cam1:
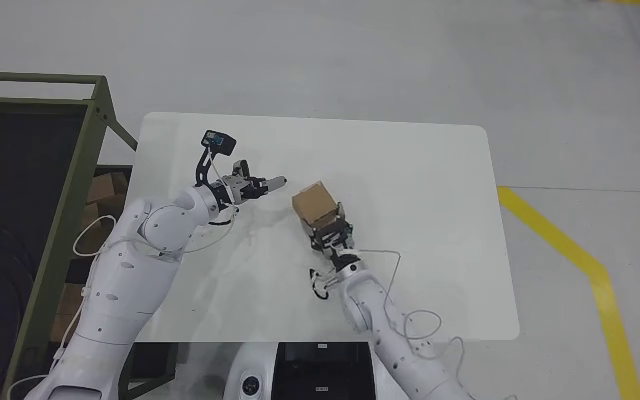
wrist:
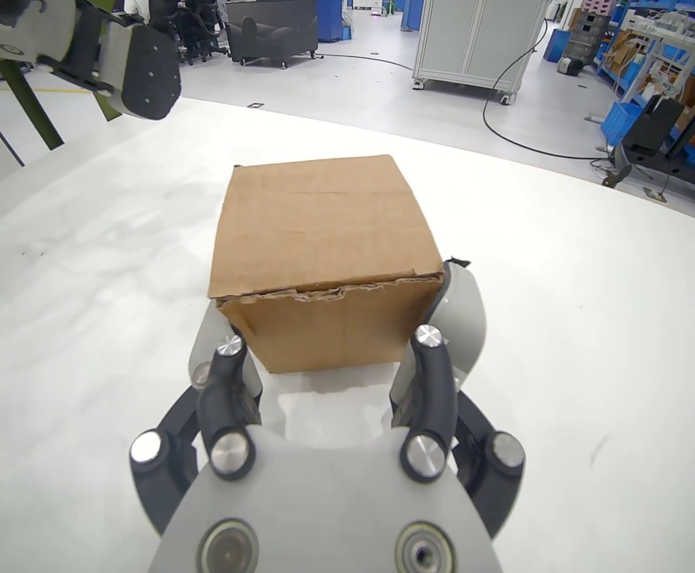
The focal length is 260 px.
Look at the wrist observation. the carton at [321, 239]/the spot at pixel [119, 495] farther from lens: The spot at pixel [119, 495]
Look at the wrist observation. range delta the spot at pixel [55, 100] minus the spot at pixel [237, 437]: 102.1 in
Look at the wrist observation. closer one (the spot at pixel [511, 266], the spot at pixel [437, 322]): The spot at pixel [437, 322]
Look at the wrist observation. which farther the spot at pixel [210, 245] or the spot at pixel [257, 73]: The spot at pixel [257, 73]
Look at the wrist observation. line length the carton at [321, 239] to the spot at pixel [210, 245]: 6.3 in
